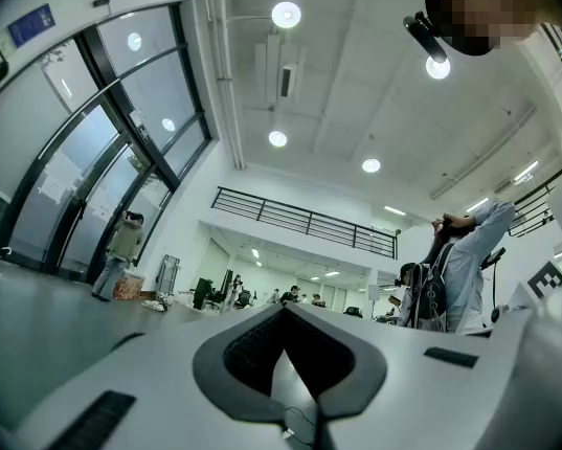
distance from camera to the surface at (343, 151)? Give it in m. 5.022
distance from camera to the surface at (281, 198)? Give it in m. 5.131
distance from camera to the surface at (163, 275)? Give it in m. 3.234
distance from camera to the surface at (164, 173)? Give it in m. 2.899
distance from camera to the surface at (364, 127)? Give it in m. 4.044
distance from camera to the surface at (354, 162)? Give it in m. 5.282
